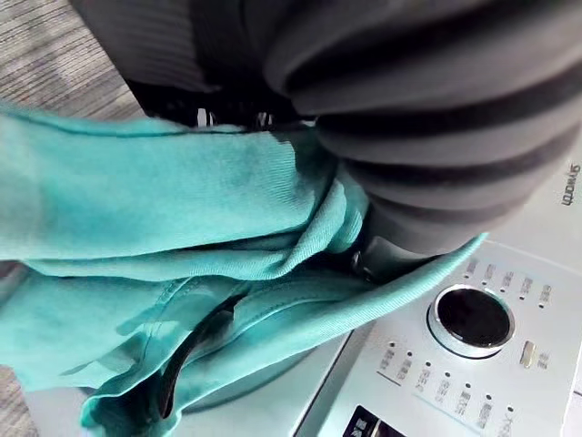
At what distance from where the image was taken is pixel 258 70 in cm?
7.3

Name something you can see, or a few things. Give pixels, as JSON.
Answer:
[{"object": "teal garment", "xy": [165, 219]}, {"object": "control panel knob", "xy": [473, 319]}]

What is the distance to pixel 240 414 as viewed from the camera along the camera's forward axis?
0.679ft

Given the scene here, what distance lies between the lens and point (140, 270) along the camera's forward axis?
8.8 centimetres

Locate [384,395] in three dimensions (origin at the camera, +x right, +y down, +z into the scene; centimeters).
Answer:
(6.0, 11.7, 19.2)

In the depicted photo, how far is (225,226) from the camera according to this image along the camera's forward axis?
0.242ft

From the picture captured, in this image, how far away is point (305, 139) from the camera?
0.08 m

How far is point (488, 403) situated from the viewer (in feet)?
0.59

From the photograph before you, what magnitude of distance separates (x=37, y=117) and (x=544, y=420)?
0.29m

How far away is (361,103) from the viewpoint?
5.3cm

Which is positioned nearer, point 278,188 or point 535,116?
point 535,116

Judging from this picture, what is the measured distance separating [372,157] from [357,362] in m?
0.19

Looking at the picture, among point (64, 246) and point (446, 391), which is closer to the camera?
point (64, 246)

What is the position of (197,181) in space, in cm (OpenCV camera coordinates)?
(-2.6, -1.2, 7.3)

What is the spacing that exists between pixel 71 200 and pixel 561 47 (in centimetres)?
11.5

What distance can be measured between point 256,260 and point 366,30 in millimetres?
62

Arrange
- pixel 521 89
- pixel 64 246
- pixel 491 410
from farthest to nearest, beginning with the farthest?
pixel 491 410, pixel 64 246, pixel 521 89

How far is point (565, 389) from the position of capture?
0.17 meters
